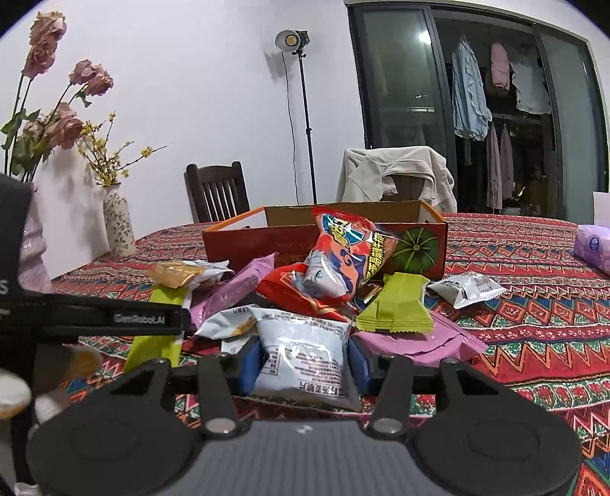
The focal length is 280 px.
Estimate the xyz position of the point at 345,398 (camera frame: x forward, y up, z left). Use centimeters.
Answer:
(11.5, -5.4, -1.7)

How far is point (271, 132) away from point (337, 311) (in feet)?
5.627

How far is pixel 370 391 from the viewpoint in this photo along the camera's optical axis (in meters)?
0.092

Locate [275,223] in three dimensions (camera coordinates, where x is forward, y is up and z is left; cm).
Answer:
(58.1, 10.9, 6.3)

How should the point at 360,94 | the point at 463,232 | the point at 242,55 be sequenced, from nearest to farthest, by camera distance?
the point at 463,232
the point at 242,55
the point at 360,94

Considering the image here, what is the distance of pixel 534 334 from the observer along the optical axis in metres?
0.186

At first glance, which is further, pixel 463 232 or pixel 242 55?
pixel 242 55

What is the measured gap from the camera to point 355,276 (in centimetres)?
23.1

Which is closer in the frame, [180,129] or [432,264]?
[432,264]

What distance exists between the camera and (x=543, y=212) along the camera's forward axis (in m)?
2.665

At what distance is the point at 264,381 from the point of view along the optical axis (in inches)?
4.58

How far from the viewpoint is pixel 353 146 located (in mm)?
1854

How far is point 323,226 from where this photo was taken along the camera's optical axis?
0.867ft

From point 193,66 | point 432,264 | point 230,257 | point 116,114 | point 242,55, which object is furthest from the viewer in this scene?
point 242,55

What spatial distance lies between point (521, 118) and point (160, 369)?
3643 mm

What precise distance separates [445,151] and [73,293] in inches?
86.56

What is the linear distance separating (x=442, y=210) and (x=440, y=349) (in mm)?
1170

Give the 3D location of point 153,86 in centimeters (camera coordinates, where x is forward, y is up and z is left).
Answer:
(75.3, 69.2, 55.6)

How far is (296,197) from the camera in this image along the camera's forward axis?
6.483 ft

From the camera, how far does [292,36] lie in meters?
1.414

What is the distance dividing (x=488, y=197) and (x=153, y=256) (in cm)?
327.9

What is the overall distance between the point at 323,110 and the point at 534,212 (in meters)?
3.122

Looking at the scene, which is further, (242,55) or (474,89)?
(474,89)
